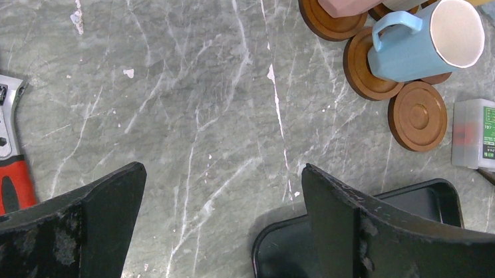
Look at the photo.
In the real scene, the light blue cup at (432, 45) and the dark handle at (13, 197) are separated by 462mm, point to point.
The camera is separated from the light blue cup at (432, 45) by 309mm.
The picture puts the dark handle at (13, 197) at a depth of 278mm.
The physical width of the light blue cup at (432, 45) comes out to 76mm.
